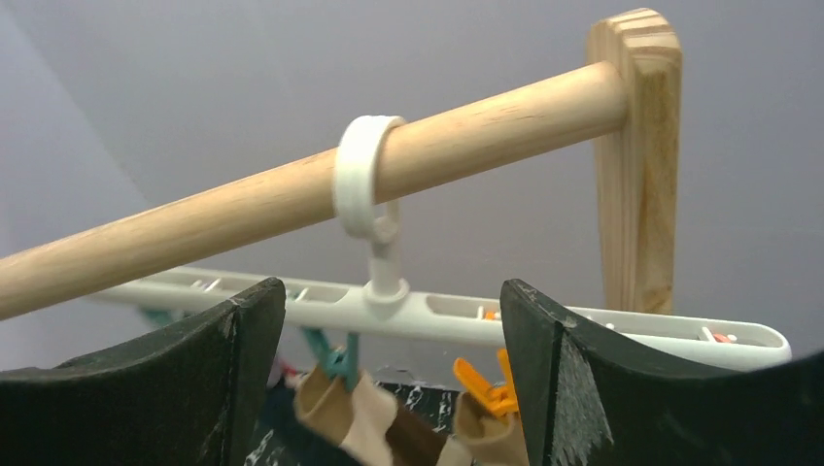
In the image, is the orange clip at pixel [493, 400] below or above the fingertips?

below

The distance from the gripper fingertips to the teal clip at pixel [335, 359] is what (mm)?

approximately 132 mm

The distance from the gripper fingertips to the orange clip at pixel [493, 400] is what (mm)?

approximately 126 mm

